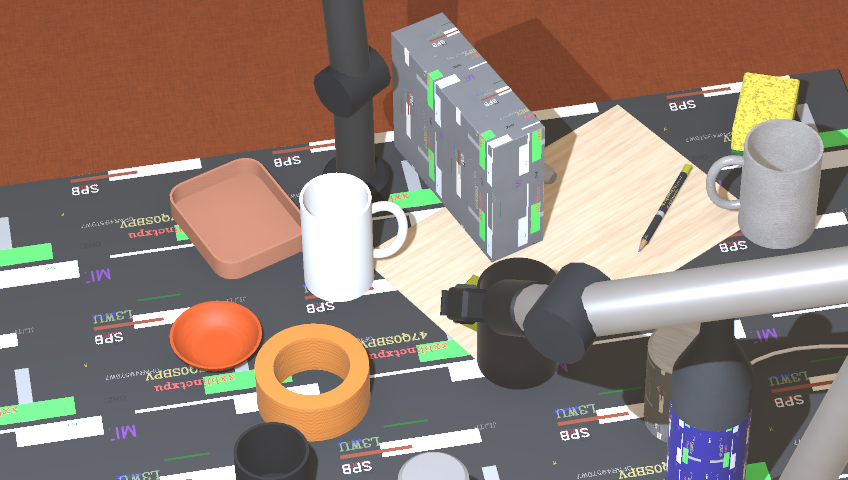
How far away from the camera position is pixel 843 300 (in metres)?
2.51

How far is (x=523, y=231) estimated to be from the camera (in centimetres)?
320.1

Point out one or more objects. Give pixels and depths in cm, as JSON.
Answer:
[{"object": "bowl", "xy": [215, 335], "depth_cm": 313.7}, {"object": "sponge", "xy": [762, 104], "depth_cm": 331.3}]

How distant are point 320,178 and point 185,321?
199 millimetres

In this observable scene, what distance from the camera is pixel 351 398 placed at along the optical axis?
3.02m

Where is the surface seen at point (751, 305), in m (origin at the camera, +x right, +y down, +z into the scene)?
(0.268, 0.054, 2.530)

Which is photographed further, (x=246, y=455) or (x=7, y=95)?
(x=7, y=95)

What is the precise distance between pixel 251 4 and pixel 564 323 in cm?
190.0

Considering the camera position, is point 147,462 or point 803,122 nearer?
point 147,462

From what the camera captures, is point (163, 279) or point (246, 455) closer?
point (246, 455)

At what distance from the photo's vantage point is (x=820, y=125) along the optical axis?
3.35m

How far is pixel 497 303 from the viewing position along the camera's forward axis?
2700mm

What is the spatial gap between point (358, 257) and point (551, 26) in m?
1.29

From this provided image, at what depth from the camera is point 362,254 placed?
10.291 ft

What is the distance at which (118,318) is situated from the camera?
3161mm

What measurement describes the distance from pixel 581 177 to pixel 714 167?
0.17m

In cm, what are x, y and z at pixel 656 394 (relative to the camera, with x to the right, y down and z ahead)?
(22.5, 14.9, 299.3)

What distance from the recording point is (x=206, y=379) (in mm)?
3101
